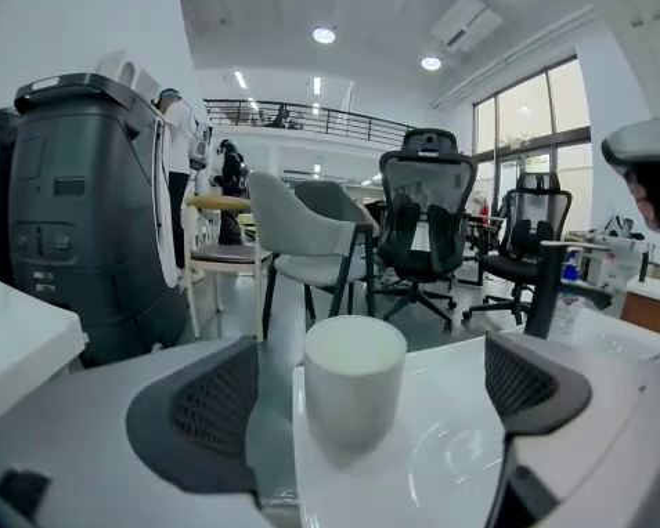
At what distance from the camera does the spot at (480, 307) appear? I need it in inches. The depth is 46.5 inches.
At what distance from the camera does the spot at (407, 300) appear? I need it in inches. The depth is 49.7 inches.
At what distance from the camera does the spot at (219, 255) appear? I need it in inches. The depth is 38.8 inches.
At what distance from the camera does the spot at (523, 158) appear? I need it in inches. The depth is 111.1 inches.
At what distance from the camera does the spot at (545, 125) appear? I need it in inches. The depth is 83.0 inches.
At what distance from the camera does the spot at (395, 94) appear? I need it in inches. The depth is 176.1 inches.
